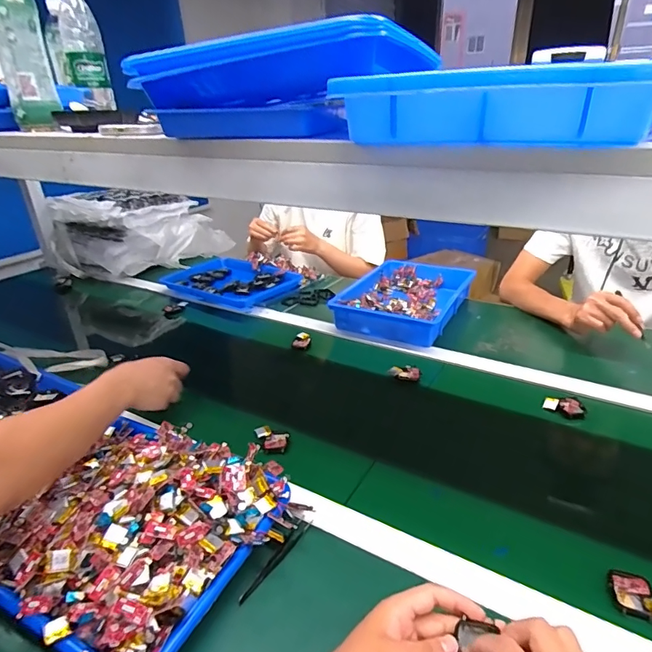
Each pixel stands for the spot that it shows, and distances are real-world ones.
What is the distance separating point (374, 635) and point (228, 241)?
1336 mm

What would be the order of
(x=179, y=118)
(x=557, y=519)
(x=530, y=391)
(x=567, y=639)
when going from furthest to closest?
1. (x=557, y=519)
2. (x=530, y=391)
3. (x=179, y=118)
4. (x=567, y=639)

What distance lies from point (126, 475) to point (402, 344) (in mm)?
576

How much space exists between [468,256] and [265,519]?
238.6 cm

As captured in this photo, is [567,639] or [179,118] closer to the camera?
[567,639]

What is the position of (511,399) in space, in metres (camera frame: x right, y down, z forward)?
(0.309, 0.122, 0.733)

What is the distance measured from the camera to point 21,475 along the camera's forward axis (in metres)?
0.448

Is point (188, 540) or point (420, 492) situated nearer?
point (188, 540)

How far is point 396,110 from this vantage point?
0.310m

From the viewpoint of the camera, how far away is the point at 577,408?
68.2 centimetres

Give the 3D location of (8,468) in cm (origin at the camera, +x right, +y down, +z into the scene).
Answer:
(-30.7, 13.8, 44.2)

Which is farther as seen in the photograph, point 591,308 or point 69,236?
point 69,236

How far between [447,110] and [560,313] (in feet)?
2.442

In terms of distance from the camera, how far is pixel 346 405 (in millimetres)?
1317

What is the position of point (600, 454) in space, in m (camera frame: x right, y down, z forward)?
(0.669, 0.313, 1.064)

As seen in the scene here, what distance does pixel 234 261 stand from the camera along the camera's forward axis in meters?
1.304

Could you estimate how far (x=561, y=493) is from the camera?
1.103 metres

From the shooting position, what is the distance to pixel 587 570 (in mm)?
463

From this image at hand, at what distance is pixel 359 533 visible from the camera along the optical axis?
53.2cm

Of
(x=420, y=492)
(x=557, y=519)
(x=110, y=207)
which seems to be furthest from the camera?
(x=110, y=207)

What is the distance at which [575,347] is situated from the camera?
946 mm

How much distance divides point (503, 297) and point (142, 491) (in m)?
0.872

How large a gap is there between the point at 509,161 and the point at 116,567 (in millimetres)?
477
